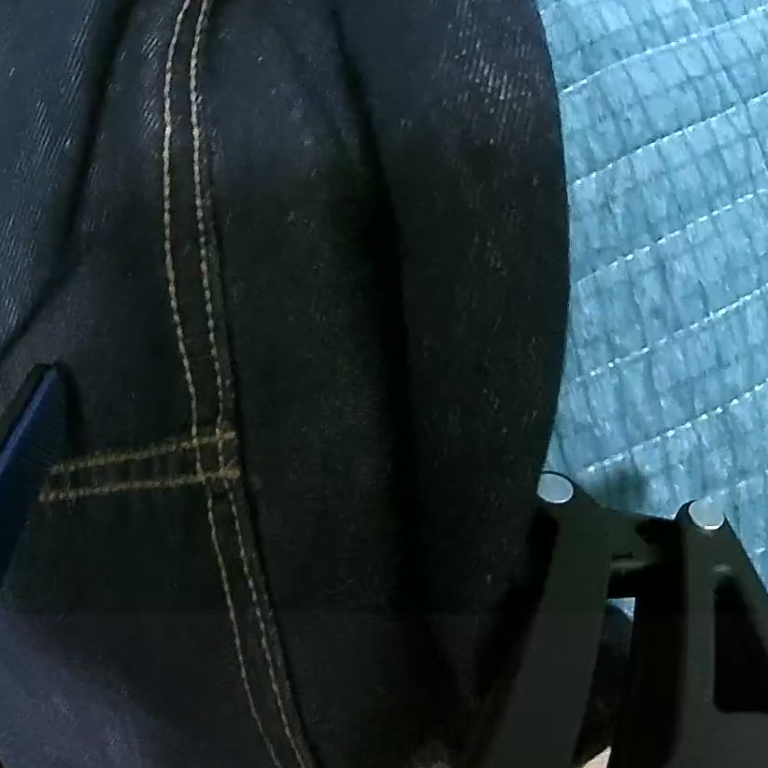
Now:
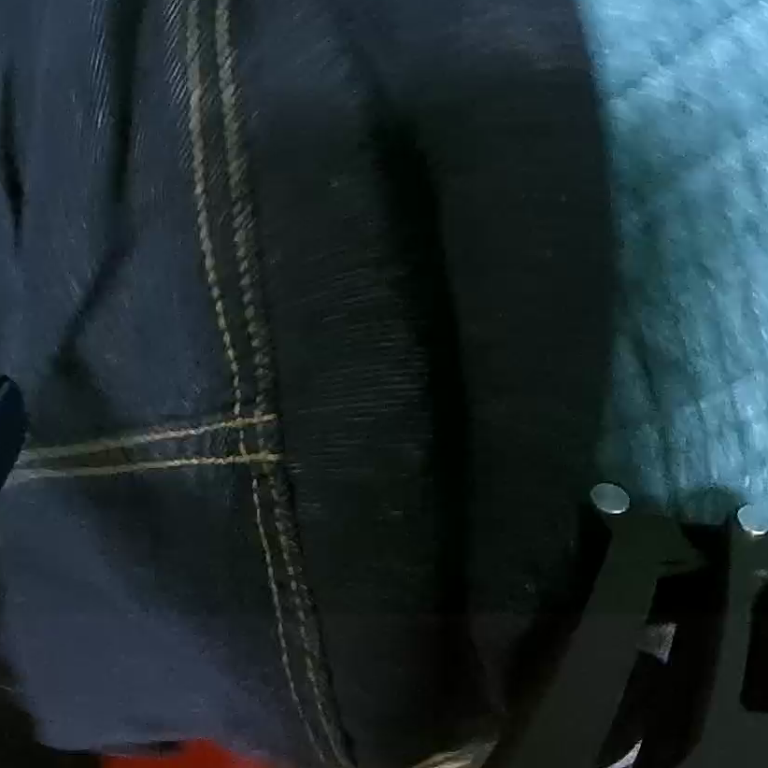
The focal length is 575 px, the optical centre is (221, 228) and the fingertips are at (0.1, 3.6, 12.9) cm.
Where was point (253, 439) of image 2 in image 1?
[212, 457]
